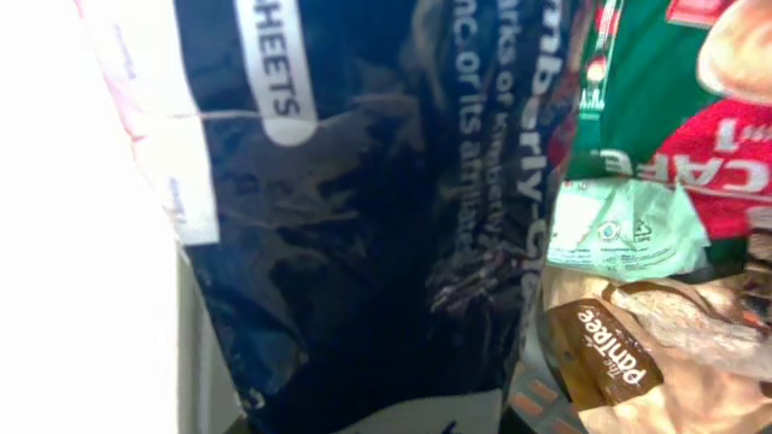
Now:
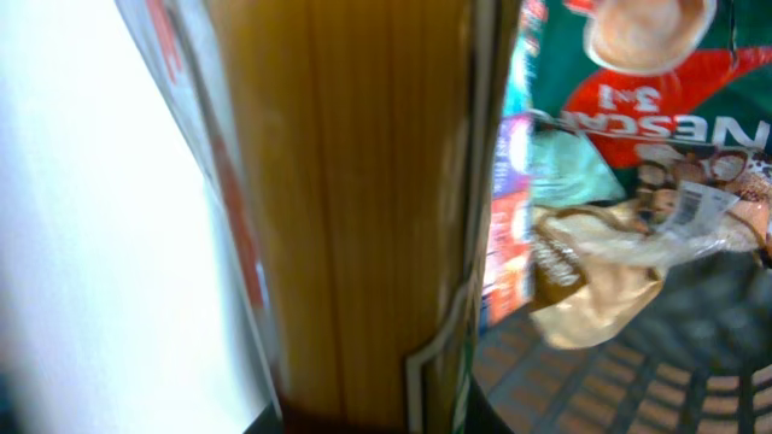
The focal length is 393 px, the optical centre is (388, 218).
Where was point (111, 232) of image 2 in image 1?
[46, 248]
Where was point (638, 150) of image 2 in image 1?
[753, 214]
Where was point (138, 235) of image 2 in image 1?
[82, 257]
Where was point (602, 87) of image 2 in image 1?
[721, 121]
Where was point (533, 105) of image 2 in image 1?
[605, 144]
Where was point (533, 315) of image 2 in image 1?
[583, 415]
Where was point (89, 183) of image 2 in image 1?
[25, 183]
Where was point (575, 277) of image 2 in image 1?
[641, 374]
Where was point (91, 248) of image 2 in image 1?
[12, 268]
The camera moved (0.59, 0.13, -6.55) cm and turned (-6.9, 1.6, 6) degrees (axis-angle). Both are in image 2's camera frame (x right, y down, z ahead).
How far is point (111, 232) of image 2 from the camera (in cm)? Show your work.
In image 1: (46, 248)
Lens distortion: small
Corrected for the turn = (46, 248) rotated by (6.9, -1.6, -6) degrees = (32, 238)
Parallax in x = 32 - 111 = -79 px
Pixels from centre = 32 - 388 = -356 px
Depth = (focal length × move right - pixels from centre × move ahead) / parallax = (393 × 0.59 - (-356) × (-6.55)) / (-79) = (231.87 - 2331.8) / (-79) = -2099.93 / (-79) = 26.6 cm
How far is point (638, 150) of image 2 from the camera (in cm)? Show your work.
In image 1: (753, 214)
Lens distortion: small
Corrected for the turn = (753, 214) rotated by (6.9, -1.6, -6) degrees = (733, 130)
Parallax in x = 733 - 638 = 95 px
Pixels from centre = 733 - 388 = 345 px
Depth = (focal length × move right - pixels from centre × move ahead) / parallax = (393 × 0.59 - 345 × (-6.55)) / 95 = (231.87 - (-2259.75)) / 95 = 2491.62 / 95 = 26.2 cm
